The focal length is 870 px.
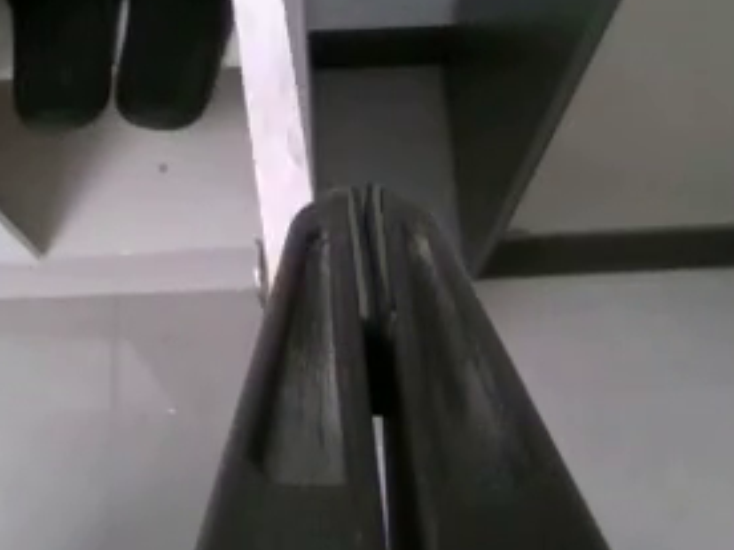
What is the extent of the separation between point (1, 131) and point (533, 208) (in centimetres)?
58.2

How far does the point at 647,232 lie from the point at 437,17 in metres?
0.384

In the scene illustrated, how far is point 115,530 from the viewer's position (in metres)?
1.008

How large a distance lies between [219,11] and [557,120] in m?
0.284

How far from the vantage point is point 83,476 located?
40.16 inches

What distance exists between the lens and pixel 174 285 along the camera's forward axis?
1063 mm

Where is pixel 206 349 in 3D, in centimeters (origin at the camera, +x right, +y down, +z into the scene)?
(-20.0, 9.2, 106.3)

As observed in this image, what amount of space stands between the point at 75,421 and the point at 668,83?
0.762 meters

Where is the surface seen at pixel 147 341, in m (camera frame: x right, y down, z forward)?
(-0.273, 0.082, 1.061)

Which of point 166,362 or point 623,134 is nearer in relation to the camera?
point 623,134

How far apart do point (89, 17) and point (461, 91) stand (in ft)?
1.568

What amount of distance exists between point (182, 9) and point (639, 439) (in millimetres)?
717

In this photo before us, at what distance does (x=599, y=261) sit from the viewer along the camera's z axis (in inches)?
41.06

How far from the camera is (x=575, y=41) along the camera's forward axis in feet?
1.951

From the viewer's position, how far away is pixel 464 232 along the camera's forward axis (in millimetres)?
1042

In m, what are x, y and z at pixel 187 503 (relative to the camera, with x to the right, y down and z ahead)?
(-0.213, 0.270, 1.017)

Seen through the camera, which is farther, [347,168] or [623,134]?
[347,168]

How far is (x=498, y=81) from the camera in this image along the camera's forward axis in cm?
83.5

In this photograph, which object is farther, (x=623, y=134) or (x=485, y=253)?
(x=485, y=253)

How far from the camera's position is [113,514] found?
1.011 meters

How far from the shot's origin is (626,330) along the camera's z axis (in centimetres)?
108.4
